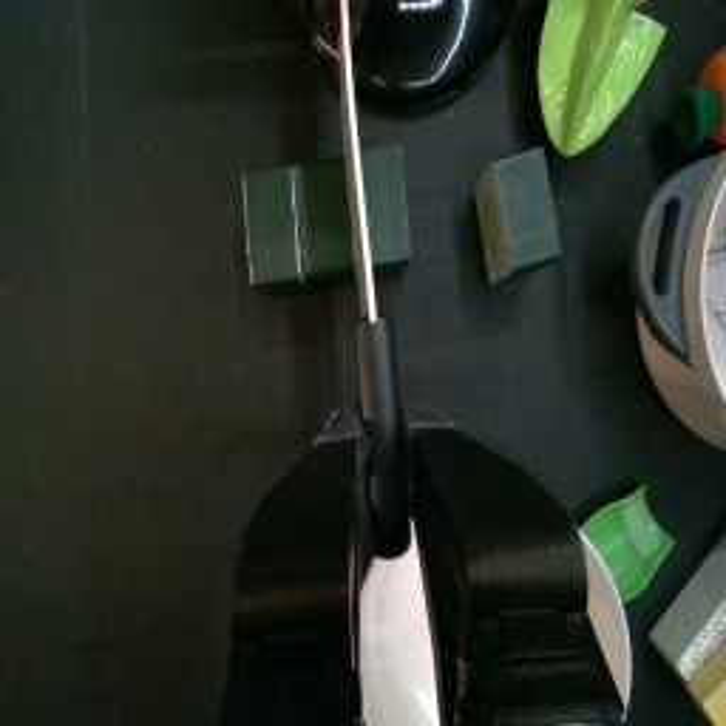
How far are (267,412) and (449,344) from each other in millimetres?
94

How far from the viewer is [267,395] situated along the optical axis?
8.78 inches

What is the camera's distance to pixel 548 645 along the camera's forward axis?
0.07 metres

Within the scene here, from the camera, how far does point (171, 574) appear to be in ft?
0.73

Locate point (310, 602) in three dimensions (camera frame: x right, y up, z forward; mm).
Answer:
(-9, -28, 72)

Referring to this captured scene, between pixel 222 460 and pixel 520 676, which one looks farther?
pixel 222 460

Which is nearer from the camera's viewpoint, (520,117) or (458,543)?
(458,543)

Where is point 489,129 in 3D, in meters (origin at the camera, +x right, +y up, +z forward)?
(0.063, 0.091, 0.221)

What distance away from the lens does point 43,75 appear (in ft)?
0.74

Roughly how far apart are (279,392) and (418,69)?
5.33 inches

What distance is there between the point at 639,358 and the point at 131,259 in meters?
0.26

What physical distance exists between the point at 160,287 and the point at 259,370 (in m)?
0.06

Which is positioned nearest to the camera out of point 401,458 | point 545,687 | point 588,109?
point 545,687

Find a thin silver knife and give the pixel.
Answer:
[361, 197]

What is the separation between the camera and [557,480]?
0.725 ft

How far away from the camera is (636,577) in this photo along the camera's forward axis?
214 mm

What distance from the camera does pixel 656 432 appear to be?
220 mm

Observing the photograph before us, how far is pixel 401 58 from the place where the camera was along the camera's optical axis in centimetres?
21.2
